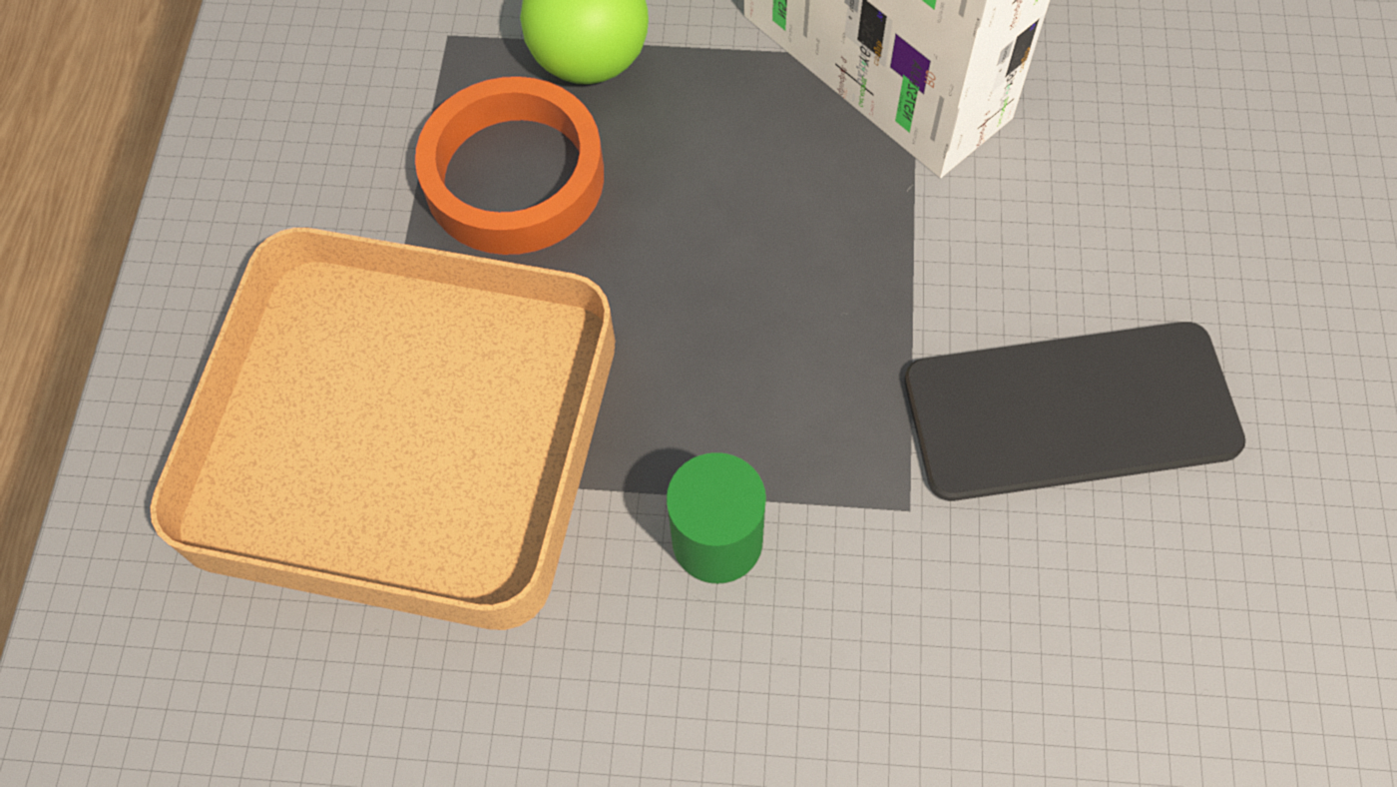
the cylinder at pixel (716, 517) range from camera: 56.7 cm
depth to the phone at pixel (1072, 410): 63.5 cm
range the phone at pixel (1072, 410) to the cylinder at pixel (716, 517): 19.1 cm
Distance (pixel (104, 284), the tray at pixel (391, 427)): 123.7 cm
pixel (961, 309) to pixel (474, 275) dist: 24.8 cm
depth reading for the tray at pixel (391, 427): 64.6 cm
